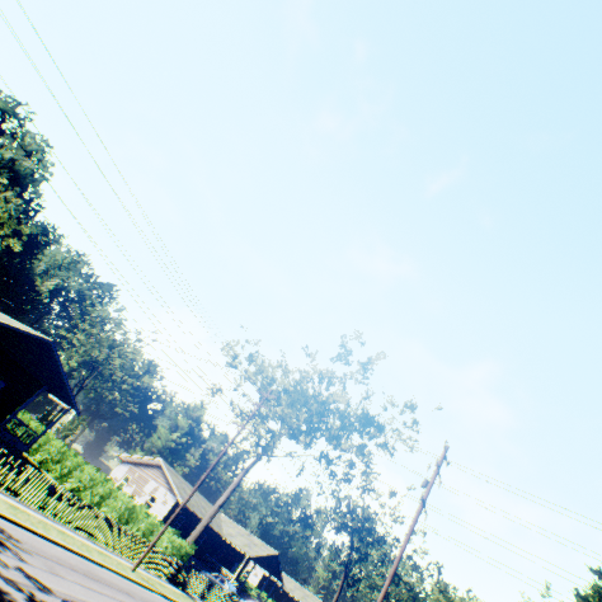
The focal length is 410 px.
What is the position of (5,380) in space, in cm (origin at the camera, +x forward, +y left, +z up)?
(3112, 2142, -591)

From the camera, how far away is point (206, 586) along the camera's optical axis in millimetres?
28618

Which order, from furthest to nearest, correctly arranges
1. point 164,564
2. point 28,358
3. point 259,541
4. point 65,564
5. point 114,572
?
point 259,541
point 28,358
point 164,564
point 114,572
point 65,564

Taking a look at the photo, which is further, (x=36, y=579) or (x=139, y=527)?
(x=139, y=527)

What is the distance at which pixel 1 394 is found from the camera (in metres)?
31.1

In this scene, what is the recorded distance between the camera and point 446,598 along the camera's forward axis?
14.0 meters

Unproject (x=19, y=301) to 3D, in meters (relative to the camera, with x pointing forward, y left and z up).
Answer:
(70.61, 45.99, -0.33)

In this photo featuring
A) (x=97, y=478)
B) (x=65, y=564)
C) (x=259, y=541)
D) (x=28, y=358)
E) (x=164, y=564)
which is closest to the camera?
(x=65, y=564)

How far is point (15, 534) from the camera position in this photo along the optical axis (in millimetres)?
13560

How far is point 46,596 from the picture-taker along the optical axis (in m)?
10.4

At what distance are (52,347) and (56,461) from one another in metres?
13.8

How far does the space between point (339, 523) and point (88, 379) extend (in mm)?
50604

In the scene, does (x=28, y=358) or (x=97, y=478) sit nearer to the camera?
(x=28, y=358)

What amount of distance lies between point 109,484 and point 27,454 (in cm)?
1108

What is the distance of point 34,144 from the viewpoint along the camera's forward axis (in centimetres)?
8390

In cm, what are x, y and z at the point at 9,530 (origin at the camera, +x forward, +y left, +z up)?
(1348, 933, -744)

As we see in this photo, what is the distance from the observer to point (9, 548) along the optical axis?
39.0ft

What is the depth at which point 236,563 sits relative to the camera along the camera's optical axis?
52248 mm

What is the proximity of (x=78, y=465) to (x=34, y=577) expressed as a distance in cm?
2654

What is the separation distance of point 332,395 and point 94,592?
2082 cm

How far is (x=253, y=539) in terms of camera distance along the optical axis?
50.3 meters

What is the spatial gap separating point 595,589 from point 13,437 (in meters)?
46.4

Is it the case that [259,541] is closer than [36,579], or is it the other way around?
[36,579]
